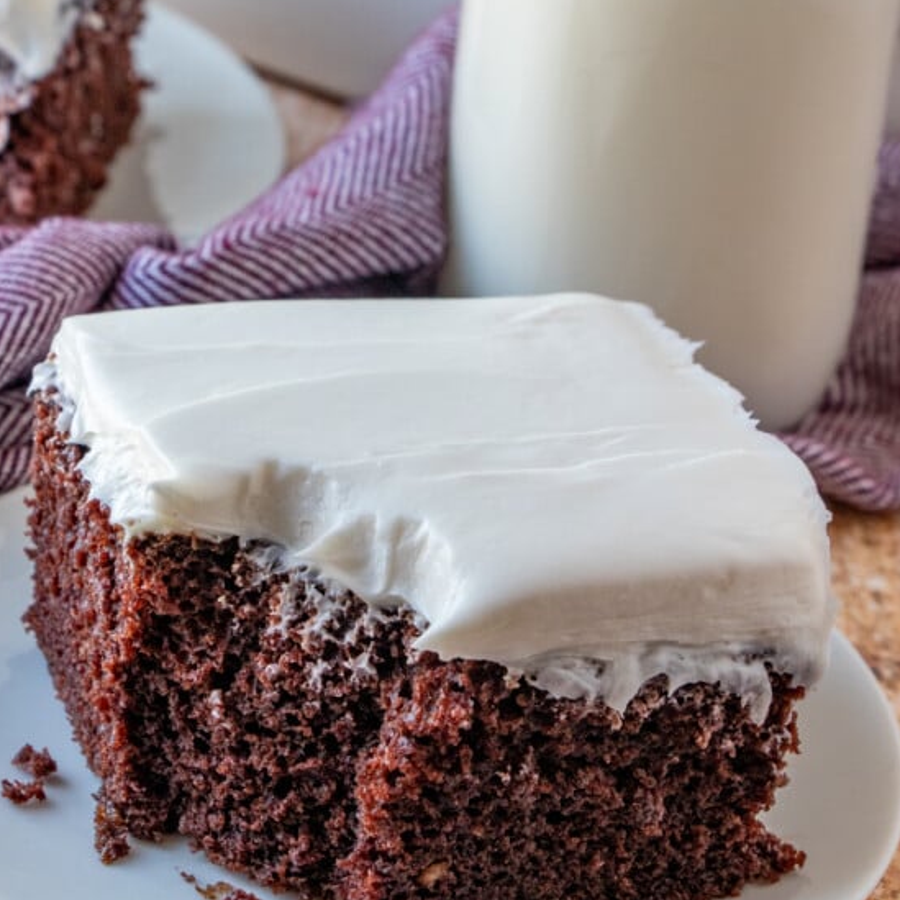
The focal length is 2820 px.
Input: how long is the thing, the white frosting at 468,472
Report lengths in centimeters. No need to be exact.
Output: About 11 cm
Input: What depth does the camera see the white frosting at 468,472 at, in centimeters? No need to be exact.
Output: About 38 cm
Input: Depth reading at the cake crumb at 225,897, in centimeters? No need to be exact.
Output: About 39 cm
